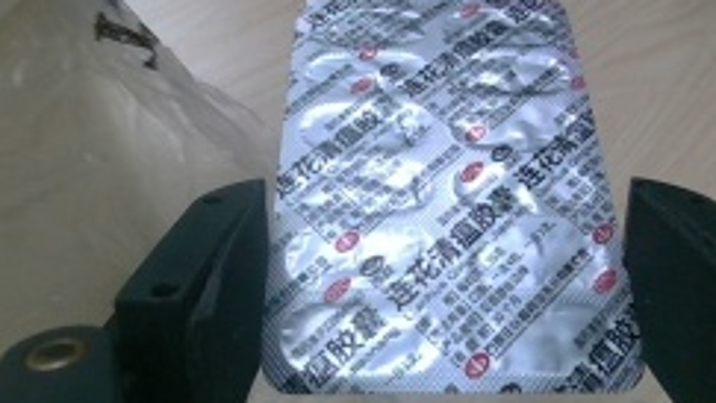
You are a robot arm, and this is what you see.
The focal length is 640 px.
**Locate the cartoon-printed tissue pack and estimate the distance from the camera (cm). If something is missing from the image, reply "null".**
null

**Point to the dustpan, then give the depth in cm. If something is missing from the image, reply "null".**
null

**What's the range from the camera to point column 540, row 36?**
approximately 13.7 centimeters

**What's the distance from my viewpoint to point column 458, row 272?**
approximately 9.9 centimeters

